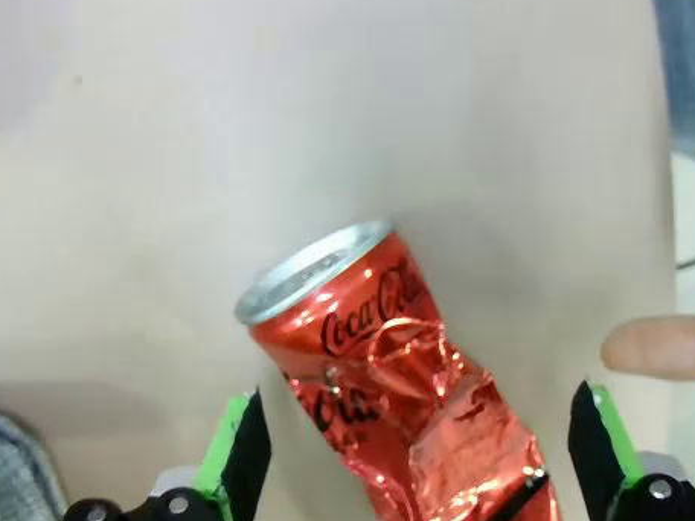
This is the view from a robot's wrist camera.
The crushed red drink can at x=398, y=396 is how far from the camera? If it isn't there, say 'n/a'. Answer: About 5.4 inches.
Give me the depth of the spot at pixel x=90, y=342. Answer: About 7.0 inches.
